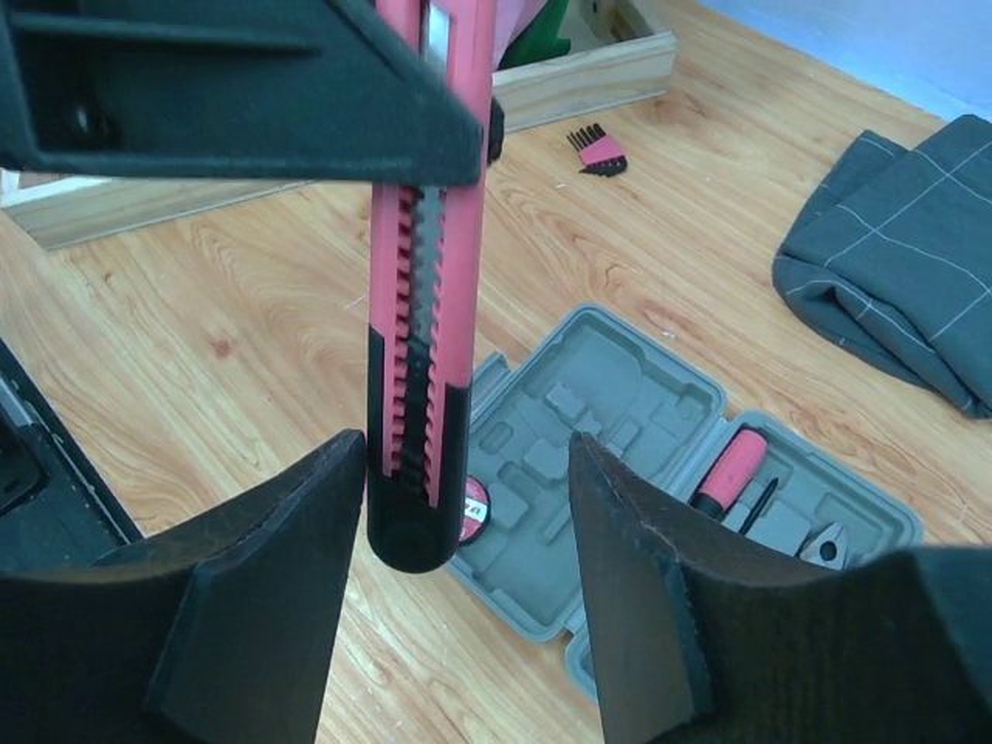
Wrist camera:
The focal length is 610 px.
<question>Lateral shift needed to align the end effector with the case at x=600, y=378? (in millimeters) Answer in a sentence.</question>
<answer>I need to move sideways to line up with the case at x=600, y=378, and the move is 82 millimeters right.</answer>
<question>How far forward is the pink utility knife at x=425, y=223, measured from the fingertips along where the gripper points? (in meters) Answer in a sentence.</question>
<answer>In the pointing direction, the distance still to close between the jaws and the pink utility knife at x=425, y=223 is 0.023 meters.</answer>
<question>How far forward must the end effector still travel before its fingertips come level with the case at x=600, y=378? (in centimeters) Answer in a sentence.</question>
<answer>Along the tool axis, the case at x=600, y=378 sits beyond the tool tip by 18.5 centimeters.</answer>
